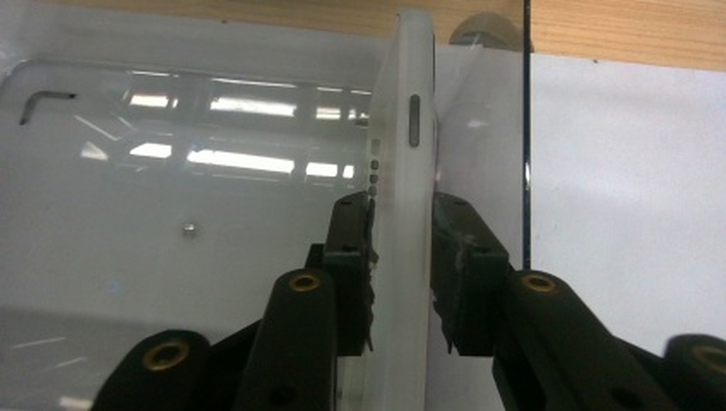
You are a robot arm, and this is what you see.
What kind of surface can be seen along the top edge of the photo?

A light wood-grain surface

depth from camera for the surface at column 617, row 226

17.9 cm.

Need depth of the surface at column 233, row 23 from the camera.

19.9 cm.

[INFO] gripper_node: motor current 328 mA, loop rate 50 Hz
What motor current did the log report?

328 mA

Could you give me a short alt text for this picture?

Black gripper holding a thin white object upright

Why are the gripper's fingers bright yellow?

They aren't yellow; the gripper's fingers are black.

